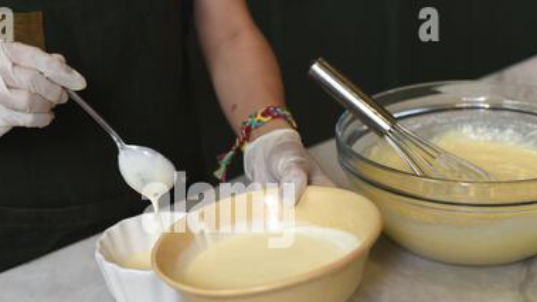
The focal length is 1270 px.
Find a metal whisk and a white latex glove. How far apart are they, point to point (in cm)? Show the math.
Metal whisk: at (396, 131), depth ~ 116.0 cm
White latex glove: at (2, 92), depth ~ 121.6 cm
Difference across the image ~ 37.3 cm
Depth difference = 121.6 - 116.0 = 5.6 cm
Total distance = sqrt(difference across the image**2 + depth difference**2) = sqrt(37.3**2 + 5.6**2) = 37.7 cm
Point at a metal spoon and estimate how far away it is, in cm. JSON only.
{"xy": [136, 160], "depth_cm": 122.9}
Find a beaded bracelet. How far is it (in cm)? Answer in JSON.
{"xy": [248, 133], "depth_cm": 133.9}
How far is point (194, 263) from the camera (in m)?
1.078
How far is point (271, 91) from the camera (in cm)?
142.6
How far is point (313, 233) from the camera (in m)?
1.105
